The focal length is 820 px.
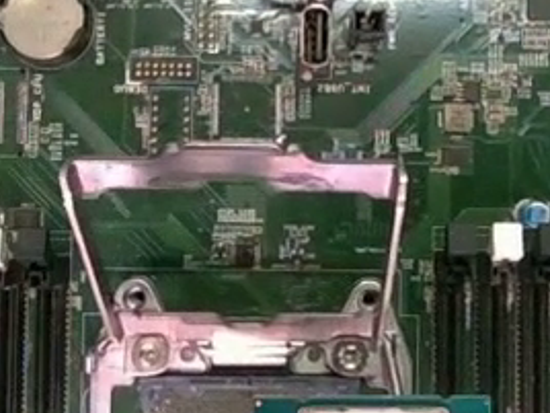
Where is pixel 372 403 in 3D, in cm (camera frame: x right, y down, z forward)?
(1.9, 3.8, 15.7)

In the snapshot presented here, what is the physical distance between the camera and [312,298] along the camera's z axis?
196mm

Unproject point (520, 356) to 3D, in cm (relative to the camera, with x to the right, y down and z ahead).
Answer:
(5.8, 3.5, 19.0)

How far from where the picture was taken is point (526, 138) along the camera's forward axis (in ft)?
0.643

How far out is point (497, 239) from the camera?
0.177 m

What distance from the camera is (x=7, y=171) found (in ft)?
0.655

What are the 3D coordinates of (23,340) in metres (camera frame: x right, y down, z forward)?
(-0.059, 0.031, 0.196)

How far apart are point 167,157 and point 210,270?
2.9 cm

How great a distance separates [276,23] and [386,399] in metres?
0.094

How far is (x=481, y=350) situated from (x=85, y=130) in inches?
4.26

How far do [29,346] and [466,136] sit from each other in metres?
0.116

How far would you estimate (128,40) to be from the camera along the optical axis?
0.200 metres

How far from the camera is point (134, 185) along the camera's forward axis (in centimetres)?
19.6

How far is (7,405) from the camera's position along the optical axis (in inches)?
7.69

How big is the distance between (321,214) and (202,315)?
3.7cm

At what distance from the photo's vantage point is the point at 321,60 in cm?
18.8

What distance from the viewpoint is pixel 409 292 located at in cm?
19.5

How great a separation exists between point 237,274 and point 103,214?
3.5 cm
